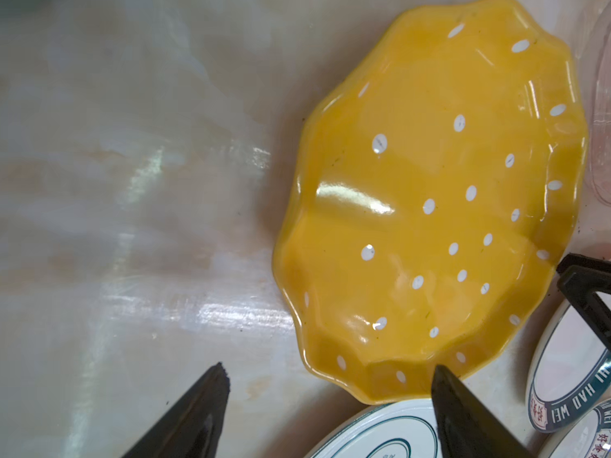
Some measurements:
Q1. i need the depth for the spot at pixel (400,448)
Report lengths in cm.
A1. 20.3 centimeters.

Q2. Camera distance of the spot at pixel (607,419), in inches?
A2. 12.8 inches.

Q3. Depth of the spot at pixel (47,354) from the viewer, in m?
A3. 0.118 meters.

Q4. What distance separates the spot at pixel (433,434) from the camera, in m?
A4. 0.211 meters.

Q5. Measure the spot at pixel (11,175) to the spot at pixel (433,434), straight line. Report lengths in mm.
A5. 282 millimeters.

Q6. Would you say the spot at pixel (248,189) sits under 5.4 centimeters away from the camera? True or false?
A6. False.

